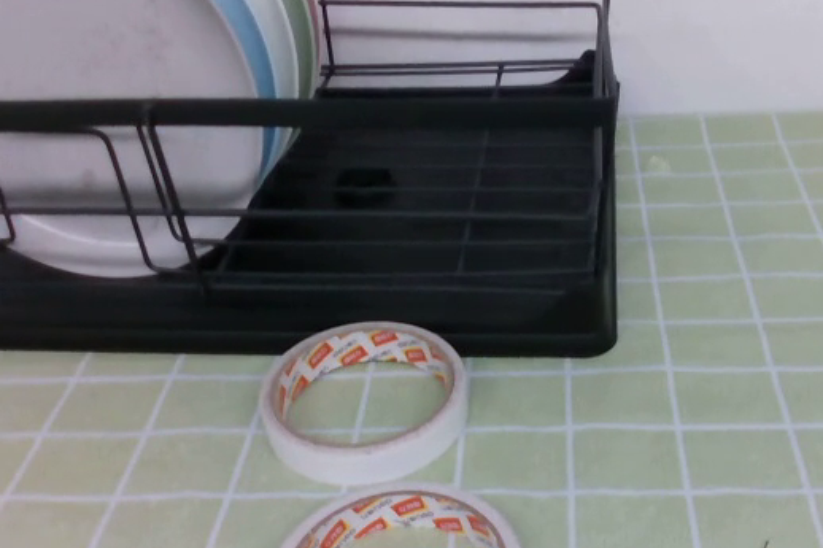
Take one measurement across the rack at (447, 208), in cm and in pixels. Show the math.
True size ~ 24.2 cm
Edges: (113, 171), (613, 174)
Size in the image = sqrt((613 - 113)**2 + (174 - 171)**2) = 500 px
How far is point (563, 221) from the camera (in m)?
0.52
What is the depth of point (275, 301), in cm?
47.8
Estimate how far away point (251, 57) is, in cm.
48.2
